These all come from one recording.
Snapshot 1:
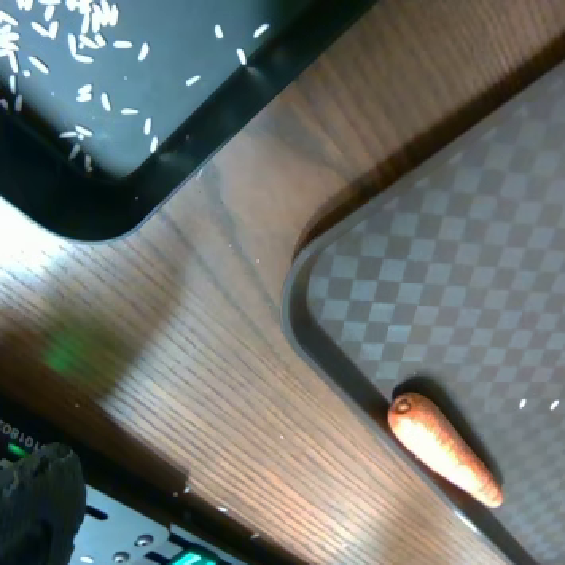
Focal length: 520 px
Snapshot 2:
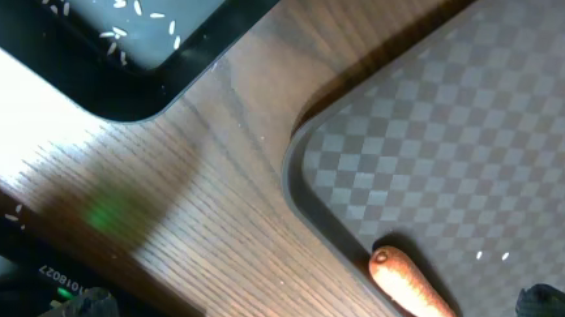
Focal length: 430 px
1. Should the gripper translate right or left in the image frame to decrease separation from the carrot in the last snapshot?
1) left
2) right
2
